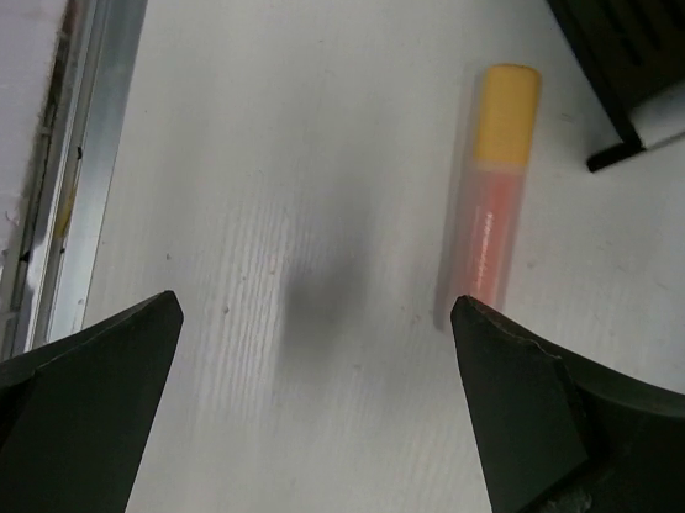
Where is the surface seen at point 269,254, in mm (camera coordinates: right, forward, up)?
(-34, 224, 1)

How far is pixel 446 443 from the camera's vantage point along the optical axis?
21.7 centimetres

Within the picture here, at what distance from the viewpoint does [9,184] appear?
23.3 cm

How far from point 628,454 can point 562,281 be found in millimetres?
162

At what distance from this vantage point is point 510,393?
0.10m

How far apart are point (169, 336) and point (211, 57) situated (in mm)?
146

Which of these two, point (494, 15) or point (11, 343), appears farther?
point (11, 343)

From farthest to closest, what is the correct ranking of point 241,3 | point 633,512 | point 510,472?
point 241,3 → point 510,472 → point 633,512

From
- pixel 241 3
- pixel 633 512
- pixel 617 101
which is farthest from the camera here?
pixel 241 3

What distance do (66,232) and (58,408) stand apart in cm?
17.9

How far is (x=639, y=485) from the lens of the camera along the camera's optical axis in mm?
61

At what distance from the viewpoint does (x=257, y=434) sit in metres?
0.22

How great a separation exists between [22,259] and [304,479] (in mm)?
176

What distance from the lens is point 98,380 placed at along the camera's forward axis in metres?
0.10

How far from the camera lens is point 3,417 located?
71 millimetres

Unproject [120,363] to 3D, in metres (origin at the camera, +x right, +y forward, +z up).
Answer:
(-0.051, 0.110, -0.025)

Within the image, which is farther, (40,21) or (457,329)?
(40,21)

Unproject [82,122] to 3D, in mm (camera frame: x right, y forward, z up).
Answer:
(-130, 237, 67)

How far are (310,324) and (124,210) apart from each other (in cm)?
10.6

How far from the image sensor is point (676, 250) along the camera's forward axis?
208mm

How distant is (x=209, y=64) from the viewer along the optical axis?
0.23 meters

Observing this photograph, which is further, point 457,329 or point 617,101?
point 617,101

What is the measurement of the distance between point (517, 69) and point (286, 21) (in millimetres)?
107
